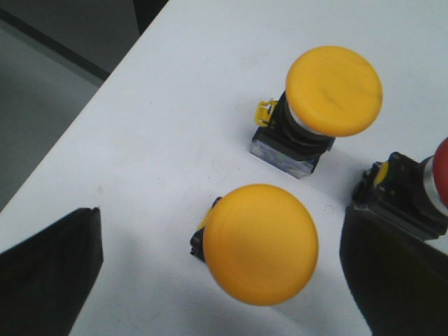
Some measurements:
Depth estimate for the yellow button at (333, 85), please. 13.3 centimetres.
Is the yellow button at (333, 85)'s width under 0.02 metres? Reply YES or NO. NO.
